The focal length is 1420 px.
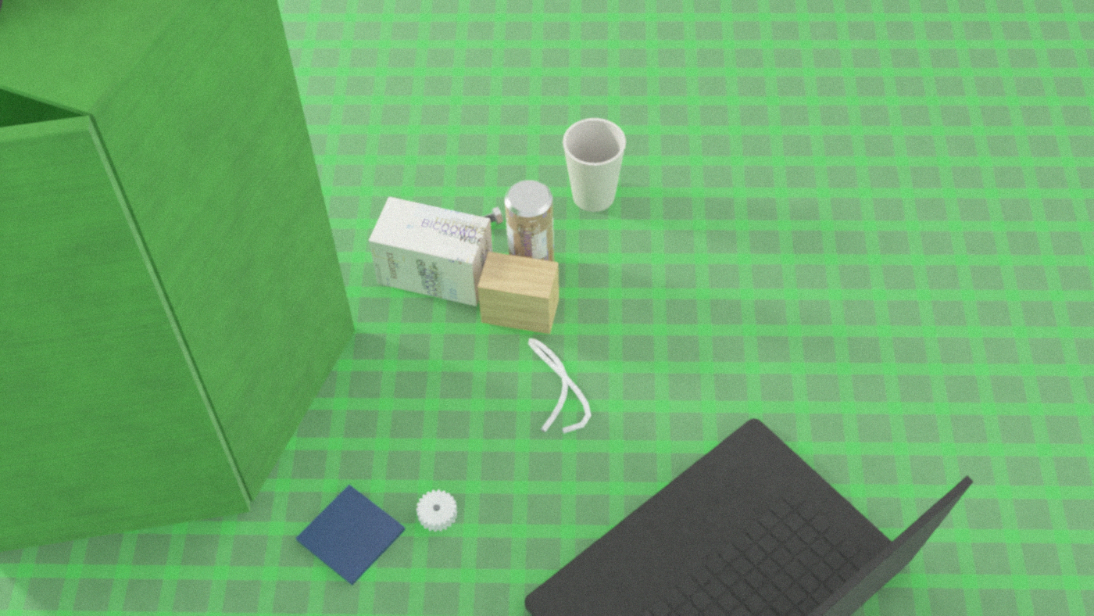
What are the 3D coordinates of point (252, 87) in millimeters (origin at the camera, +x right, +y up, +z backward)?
(-255, 191, -1226)

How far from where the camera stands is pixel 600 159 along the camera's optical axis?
5.657ft

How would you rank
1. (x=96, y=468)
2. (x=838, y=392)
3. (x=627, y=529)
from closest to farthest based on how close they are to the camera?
(x=96, y=468) → (x=627, y=529) → (x=838, y=392)

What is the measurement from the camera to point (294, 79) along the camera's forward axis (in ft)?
4.252

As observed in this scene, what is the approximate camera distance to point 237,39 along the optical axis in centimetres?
117.7

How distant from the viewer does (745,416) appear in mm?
1557

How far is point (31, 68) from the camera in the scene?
104.5 centimetres

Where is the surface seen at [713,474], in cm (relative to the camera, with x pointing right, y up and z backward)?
(17.6, -17.7, -150.3)

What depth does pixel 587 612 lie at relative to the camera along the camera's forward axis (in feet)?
4.648

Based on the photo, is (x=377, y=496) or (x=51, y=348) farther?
(x=377, y=496)

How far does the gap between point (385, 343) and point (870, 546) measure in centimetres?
58.1

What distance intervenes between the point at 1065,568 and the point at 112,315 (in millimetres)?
966

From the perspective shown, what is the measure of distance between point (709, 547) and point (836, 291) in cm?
37.1

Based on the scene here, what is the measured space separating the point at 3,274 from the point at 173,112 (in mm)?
186

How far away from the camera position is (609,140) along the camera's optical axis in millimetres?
1694

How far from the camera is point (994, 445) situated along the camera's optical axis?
1.529 metres

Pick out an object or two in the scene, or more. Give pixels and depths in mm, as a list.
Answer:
- box (430, 250): 1593 mm

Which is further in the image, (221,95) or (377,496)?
(377,496)
